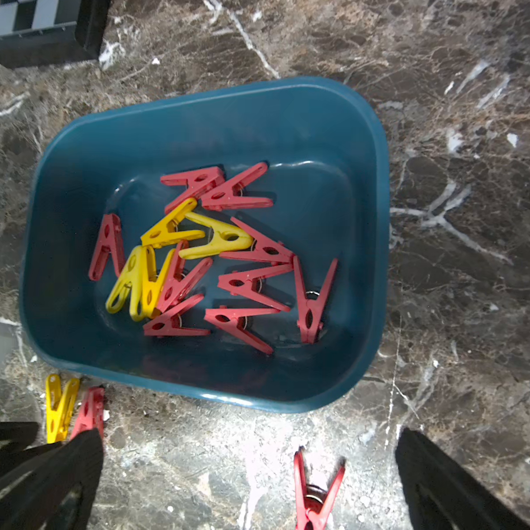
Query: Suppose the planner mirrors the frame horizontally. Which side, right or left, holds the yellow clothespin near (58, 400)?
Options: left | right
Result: right
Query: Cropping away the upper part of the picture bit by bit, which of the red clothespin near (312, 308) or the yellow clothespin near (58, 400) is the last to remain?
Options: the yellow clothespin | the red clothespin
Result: the yellow clothespin
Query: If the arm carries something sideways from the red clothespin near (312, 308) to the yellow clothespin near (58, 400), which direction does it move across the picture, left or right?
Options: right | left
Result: left
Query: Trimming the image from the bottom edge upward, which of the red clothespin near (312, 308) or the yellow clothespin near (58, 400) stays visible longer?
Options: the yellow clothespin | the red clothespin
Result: the red clothespin
